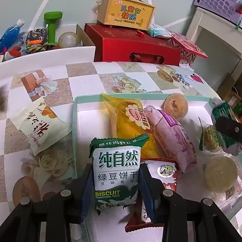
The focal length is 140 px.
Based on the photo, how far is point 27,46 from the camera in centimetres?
35.6

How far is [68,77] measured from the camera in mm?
248

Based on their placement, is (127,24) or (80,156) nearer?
(80,156)

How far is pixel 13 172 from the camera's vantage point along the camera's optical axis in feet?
0.414

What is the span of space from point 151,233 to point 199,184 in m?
0.101

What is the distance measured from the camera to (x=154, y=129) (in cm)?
17.3

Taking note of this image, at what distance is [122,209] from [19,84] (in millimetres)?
275

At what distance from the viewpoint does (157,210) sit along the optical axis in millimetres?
66

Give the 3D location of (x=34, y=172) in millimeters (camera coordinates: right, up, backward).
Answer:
(-107, -62, -135)

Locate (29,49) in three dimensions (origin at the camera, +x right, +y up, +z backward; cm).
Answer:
(-28.7, 23.5, -32.5)

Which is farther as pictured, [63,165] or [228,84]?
[228,84]

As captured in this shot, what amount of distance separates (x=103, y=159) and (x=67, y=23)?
1.949 ft

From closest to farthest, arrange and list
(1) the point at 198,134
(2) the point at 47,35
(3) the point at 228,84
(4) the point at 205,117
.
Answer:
(1) the point at 198,134, (4) the point at 205,117, (2) the point at 47,35, (3) the point at 228,84

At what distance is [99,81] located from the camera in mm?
262

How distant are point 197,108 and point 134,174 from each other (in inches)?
9.63

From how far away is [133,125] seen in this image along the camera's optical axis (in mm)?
150

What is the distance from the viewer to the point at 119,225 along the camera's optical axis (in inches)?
4.70
